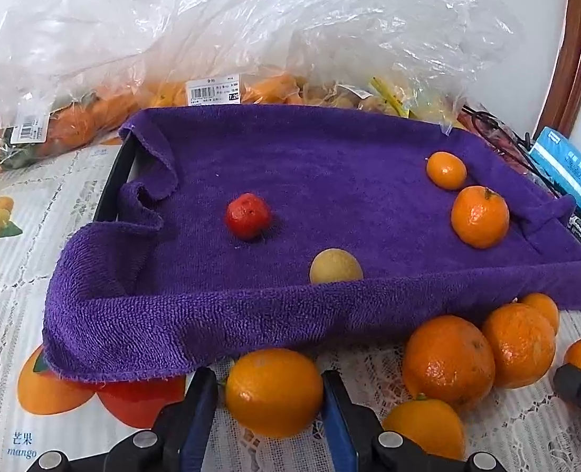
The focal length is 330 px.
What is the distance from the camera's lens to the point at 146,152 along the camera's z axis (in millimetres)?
215

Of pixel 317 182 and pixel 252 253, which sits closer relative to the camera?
pixel 252 253

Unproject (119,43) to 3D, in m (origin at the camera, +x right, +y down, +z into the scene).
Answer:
(-0.118, -0.149, 0.184)

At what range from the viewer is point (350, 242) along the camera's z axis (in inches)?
7.31

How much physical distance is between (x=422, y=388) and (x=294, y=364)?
0.051m

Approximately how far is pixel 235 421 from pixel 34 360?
98 mm

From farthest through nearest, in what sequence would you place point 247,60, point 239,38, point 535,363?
point 247,60, point 239,38, point 535,363

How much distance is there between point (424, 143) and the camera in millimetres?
304

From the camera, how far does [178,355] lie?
0.099 meters

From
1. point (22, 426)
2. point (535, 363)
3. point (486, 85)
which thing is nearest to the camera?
point (22, 426)

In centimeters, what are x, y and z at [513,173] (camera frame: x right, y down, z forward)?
(21.1, -7.0, 25.3)

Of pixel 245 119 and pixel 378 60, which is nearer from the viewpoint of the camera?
pixel 245 119

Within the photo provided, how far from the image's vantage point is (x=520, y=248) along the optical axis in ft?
0.709

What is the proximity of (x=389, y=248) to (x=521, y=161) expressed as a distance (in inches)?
10.18

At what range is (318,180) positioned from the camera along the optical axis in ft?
0.762

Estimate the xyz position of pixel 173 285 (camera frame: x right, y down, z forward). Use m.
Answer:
(-0.055, 0.022, 0.144)

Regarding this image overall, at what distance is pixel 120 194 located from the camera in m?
0.157

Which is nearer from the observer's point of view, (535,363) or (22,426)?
(22,426)

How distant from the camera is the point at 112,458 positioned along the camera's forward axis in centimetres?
5.4

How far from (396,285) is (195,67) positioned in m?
0.282

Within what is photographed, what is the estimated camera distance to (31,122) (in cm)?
20.9

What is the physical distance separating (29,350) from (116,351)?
0.063 metres

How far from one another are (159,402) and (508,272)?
0.563ft
